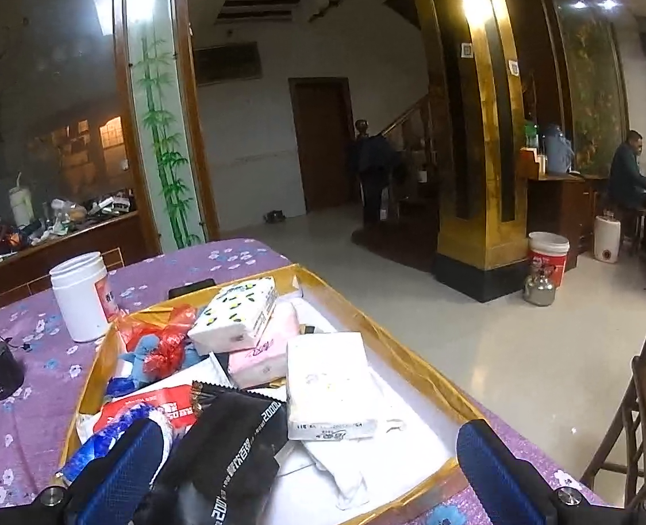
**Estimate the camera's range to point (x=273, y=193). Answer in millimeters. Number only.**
4764

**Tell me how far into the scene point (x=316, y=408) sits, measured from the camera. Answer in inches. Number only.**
6.8

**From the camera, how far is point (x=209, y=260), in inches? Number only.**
26.4

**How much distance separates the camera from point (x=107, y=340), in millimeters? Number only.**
306

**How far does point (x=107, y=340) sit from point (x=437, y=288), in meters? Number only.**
2.195

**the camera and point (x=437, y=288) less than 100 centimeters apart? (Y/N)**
N

